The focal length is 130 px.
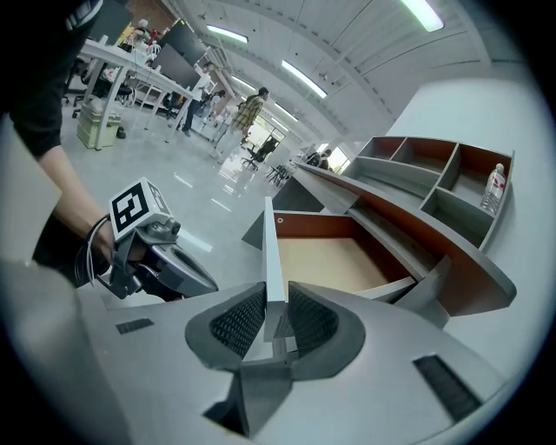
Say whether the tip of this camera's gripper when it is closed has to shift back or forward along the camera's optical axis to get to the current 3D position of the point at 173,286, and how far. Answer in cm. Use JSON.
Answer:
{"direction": "forward", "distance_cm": 2.4}

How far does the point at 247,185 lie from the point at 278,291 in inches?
96.46

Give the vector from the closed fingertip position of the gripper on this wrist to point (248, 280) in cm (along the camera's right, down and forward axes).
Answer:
(-18.6, 35.8, 71.5)

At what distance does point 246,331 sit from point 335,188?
388mm

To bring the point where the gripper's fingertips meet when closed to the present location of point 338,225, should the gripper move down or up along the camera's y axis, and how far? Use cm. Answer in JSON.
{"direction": "up", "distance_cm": 3.9}

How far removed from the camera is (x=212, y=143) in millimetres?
3381

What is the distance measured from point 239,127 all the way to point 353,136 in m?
3.309

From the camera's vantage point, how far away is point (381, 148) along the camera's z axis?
2.445 feet

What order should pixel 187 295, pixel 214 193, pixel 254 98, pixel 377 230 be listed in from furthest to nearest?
1. pixel 254 98
2. pixel 214 193
3. pixel 377 230
4. pixel 187 295

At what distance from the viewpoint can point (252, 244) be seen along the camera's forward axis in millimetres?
1116

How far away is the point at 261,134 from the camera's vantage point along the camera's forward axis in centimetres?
429.4

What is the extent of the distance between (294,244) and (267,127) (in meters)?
5.226

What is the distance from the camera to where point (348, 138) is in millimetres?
3437

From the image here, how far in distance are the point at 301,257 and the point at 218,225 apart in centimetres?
102.9

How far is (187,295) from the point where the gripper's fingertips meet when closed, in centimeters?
12.9

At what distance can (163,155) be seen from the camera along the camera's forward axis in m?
1.303

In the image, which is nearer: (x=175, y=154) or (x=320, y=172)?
(x=320, y=172)

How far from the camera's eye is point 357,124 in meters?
2.789

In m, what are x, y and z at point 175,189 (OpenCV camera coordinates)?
(-0.945, -0.267, 1.030)

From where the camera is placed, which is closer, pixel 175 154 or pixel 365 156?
pixel 365 156

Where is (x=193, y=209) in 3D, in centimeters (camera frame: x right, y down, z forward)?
(-72.6, -8.3, 101.8)

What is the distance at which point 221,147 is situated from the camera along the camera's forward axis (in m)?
2.263

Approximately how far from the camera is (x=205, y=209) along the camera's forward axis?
1126mm

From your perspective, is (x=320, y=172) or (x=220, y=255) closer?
(x=320, y=172)

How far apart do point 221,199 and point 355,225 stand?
4.762 ft

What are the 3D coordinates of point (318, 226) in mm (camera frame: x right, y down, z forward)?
(78, 15, 248)

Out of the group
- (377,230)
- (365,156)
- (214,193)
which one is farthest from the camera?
(214,193)
